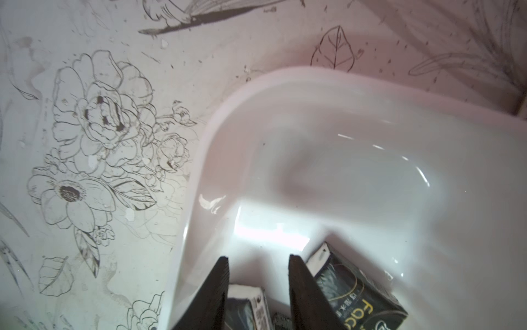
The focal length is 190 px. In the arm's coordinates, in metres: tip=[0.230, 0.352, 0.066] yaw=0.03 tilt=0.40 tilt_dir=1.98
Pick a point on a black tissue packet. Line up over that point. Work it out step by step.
Black tissue packet: pixel (365, 306)
Going straight down, the gripper lands at: (271, 221)
Gap right in the picture ~ 0.065 m
Gap up in the picture ~ -0.041 m
Picture right, in the arm's axes = (cos(yaw), sin(yaw)) = (cos(0.03), sin(0.03)) = (1.000, 0.030)
Picture up, in the arm's axes = (-sin(yaw), cos(yaw)) = (-0.030, 1.000)
Move = gap right * picture right + gap up * picture up = 0.065 * (1.000, 0.030) + (-0.041) * (-0.030, 1.000) = (0.066, -0.039) m
Goal = tip + move = (0.230, 0.352) + (0.066, -0.039) = (0.296, 0.313) m
Length of the move = sqrt(0.066**2 + (-0.039)**2) = 0.077 m
Lined up before the move (within 0.02 m)? 0.077 >= 0.02, so no
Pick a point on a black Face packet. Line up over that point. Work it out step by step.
Black Face packet: pixel (246, 304)
Going straight down, the gripper lands at: (271, 221)
Gap right in the picture ~ -0.018 m
Gap up in the picture ~ -0.058 m
Picture right, in the arm's axes = (cos(yaw), sin(yaw)) = (cos(0.03), sin(0.03)) = (1.000, 0.030)
Picture up, in the arm's axes = (-sin(yaw), cos(yaw)) = (-0.030, 1.000)
Move = gap right * picture right + gap up * picture up = -0.018 * (1.000, 0.030) + (-0.058) * (-0.030, 1.000) = (-0.016, -0.059) m
Goal = tip + move = (0.230, 0.352) + (-0.016, -0.059) = (0.214, 0.293) m
Length of the move = sqrt((-0.016)**2 + (-0.059)**2) = 0.061 m
Lined up before the move (within 0.02 m)? 0.061 >= 0.02, so no
